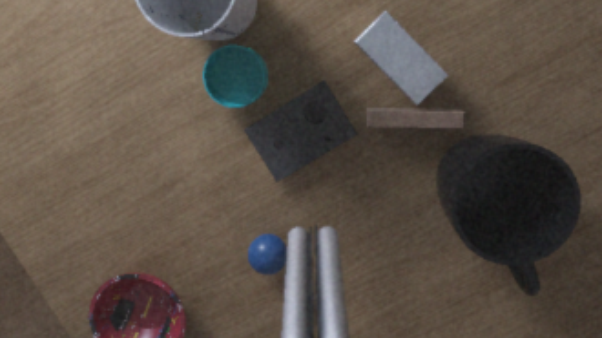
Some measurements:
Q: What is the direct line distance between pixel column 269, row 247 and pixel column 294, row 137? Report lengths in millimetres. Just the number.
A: 94
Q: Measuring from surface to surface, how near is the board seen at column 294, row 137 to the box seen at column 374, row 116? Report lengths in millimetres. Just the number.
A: 11
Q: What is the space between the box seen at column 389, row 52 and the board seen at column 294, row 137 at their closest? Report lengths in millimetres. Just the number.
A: 38
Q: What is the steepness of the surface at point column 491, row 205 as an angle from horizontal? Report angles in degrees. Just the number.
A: 0
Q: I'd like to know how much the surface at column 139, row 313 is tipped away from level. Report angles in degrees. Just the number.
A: 1
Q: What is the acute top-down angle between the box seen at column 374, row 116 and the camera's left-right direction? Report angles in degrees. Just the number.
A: 1
